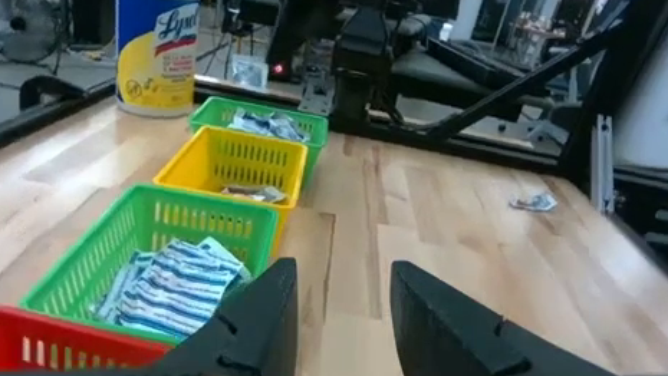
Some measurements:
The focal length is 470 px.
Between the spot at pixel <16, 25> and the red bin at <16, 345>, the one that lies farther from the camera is the spot at pixel <16, 25>.
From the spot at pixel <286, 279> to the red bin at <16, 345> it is 20 cm.
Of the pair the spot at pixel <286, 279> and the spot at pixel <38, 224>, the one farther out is the spot at pixel <38, 224>.
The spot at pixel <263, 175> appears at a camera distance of 51 cm.
